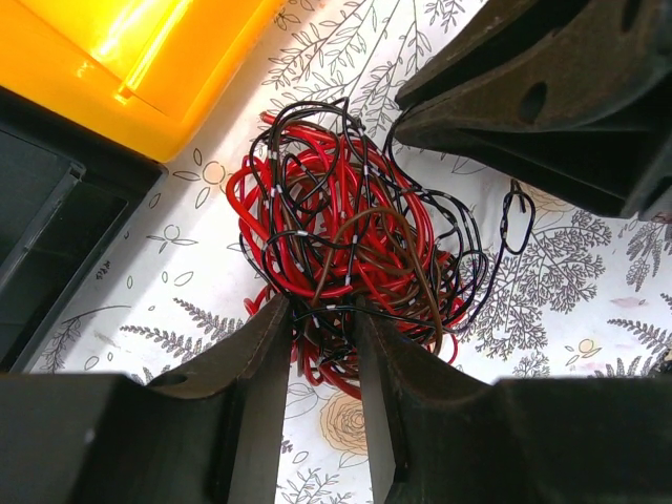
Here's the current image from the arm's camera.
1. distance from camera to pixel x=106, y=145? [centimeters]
Approximately 12.3 centimeters
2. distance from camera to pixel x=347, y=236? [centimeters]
Approximately 13.3 centimeters
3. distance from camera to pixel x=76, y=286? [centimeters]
Approximately 14.7 centimeters
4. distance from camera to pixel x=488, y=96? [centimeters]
Approximately 9.9 centimeters
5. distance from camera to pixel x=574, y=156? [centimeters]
Approximately 10.9 centimeters
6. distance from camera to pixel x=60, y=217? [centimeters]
Approximately 12.9 centimeters
